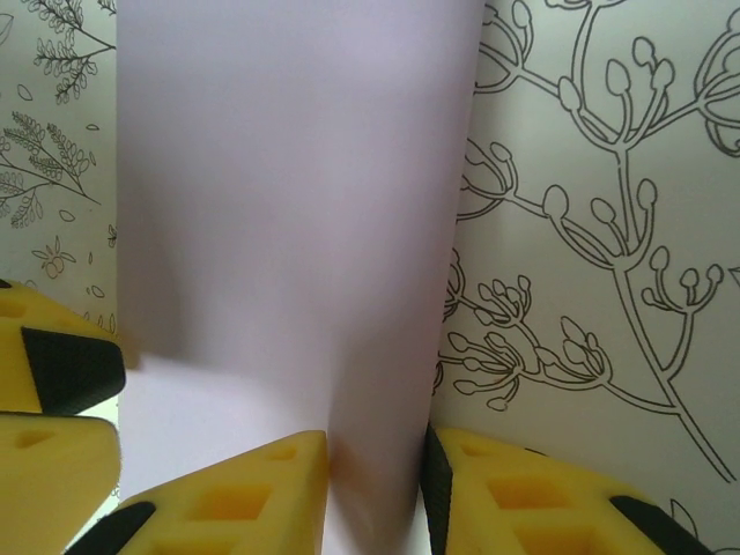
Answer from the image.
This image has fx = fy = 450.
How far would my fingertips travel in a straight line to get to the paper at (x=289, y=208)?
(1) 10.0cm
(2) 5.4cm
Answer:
2
